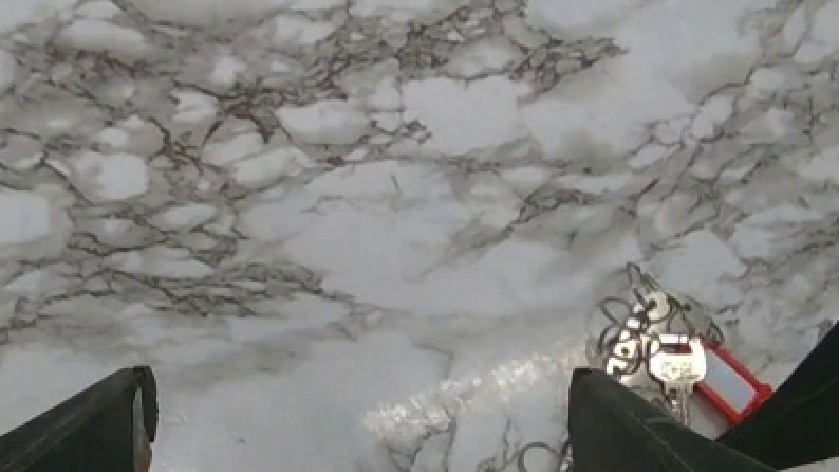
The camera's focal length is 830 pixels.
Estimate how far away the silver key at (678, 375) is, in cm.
37.6
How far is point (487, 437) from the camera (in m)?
0.337
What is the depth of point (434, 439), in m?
0.332
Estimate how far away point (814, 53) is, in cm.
45.4
